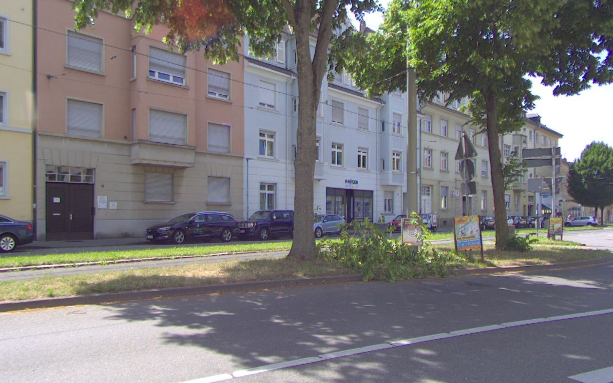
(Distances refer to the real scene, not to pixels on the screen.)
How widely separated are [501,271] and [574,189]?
7313 centimetres

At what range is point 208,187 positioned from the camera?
2855 centimetres

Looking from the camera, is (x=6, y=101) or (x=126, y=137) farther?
(x=126, y=137)

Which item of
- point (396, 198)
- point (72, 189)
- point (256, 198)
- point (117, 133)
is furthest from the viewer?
point (396, 198)

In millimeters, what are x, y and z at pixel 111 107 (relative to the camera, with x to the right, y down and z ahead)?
(-9914, -4115, 23588)

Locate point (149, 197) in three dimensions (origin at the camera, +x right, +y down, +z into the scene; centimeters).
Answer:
(-853, 29, 2535)

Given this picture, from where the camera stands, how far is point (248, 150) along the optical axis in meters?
31.0

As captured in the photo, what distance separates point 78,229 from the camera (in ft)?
73.3

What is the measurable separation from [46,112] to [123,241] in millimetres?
6717

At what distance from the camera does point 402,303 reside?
779 cm

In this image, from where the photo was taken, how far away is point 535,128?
78301 mm

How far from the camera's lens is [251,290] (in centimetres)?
843

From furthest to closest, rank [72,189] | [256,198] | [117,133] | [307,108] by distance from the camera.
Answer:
[256,198] → [117,133] → [72,189] → [307,108]

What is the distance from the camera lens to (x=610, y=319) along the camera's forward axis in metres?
7.12

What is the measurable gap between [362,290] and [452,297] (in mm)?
1508

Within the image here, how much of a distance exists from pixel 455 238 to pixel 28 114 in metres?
18.5

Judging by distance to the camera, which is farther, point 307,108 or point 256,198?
point 256,198

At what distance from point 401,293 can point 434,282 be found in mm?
1695

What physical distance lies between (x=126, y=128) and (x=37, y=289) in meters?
18.7

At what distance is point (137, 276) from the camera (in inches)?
326

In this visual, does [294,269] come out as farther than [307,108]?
No

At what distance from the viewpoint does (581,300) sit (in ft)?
28.1

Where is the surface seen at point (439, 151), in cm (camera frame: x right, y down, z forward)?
(1399, -409, 5312)
